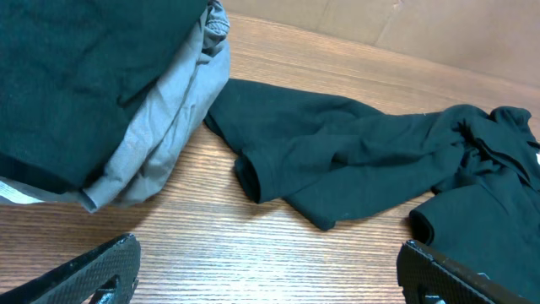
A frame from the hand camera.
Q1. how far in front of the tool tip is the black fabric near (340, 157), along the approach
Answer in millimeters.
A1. 213

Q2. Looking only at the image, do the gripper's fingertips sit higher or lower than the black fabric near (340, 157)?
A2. lower

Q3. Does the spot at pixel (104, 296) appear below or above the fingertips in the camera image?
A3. below

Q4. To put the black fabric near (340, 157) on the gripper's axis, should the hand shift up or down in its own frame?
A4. down

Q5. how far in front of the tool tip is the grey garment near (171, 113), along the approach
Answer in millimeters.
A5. 111

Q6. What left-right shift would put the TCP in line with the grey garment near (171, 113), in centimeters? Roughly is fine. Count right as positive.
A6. -7

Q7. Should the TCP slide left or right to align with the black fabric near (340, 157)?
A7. right

